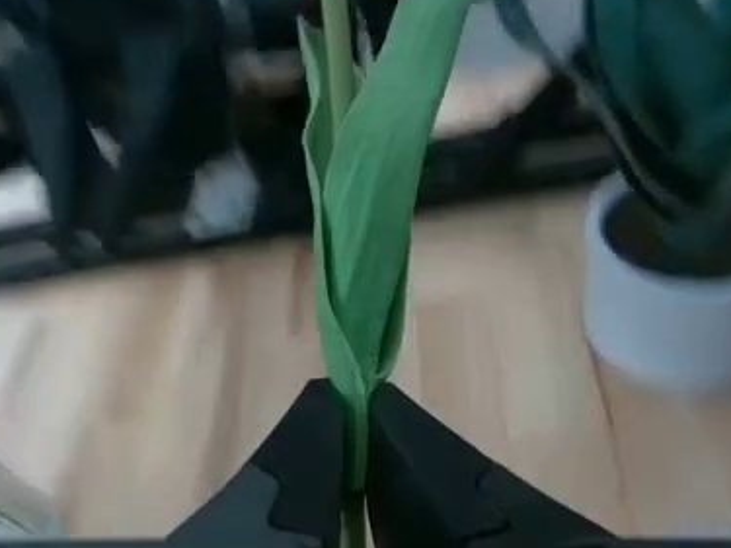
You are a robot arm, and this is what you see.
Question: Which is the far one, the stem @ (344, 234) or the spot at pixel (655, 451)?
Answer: spot at pixel (655, 451)

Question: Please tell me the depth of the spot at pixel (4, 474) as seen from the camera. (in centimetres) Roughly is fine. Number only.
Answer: 32

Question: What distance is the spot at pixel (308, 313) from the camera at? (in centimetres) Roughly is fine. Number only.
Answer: 43

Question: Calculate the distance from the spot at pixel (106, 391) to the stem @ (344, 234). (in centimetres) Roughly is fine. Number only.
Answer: 37

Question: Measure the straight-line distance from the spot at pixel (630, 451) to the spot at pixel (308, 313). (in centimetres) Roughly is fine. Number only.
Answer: 21

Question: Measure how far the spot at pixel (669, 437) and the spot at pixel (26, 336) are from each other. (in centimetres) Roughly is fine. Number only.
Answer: 45

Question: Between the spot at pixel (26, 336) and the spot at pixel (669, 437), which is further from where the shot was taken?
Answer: spot at pixel (26, 336)

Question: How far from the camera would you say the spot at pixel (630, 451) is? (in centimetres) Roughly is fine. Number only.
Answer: 32

